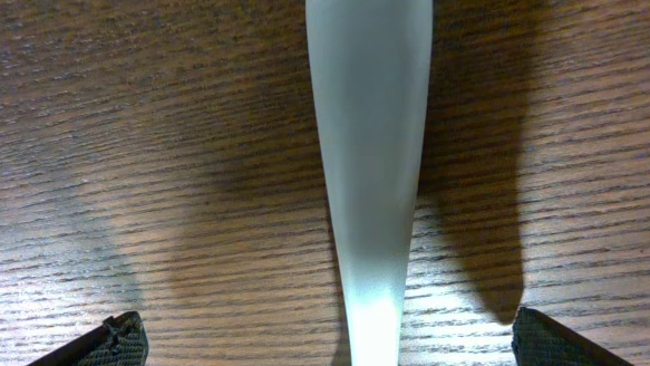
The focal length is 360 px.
Looking at the wrist camera feed, what's the up/down separation between the white spoon and the gripper's pointing line?
Answer:
Up by 7.1 centimeters.
sideways move needed to align with the white spoon?
Answer:
Right by 0.9 centimeters.
Guess how far the white spoon is from the lens.
Answer:
6.1 centimeters.
